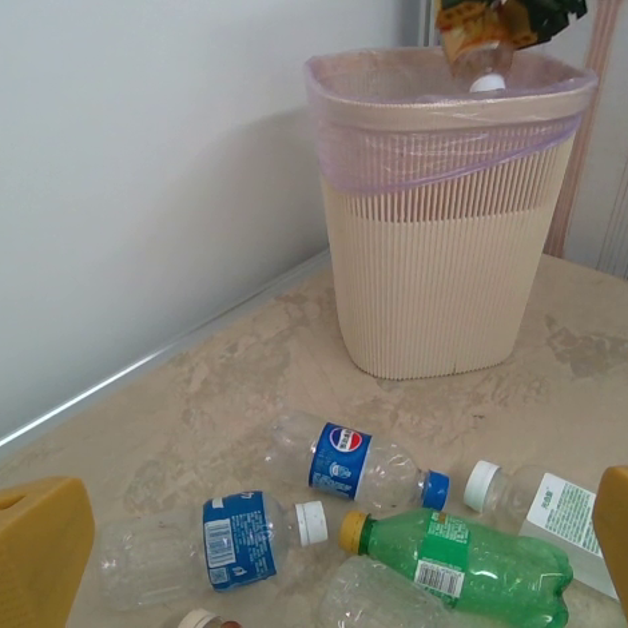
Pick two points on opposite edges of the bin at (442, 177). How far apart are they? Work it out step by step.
Real size ≈ 21.3 cm
Opposite edges: (328, 220), (556, 197)
Size in pixels = sqrt((556 - 328)^2 + (220 - 197)^2) = 229 px
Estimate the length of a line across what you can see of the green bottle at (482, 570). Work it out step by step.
Real size ≈ 15.5 cm
Opposite edges: (340, 531), (562, 593)
Size in pixels = sqrt((562 - 340)^2 + (593 - 531)^2) = 230 px
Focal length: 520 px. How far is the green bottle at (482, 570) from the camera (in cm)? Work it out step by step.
Depth = focal length * real size / size in pixels = 520 * 15.5 / 230 = 35.0 cm
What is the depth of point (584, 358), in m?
0.596
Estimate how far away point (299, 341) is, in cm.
64.7
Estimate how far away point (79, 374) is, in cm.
66.0
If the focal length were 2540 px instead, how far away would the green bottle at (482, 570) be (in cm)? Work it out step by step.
Depth = focal length * real size / size in pixels = 2540 * 15.5 / 230 = 171.2 cm
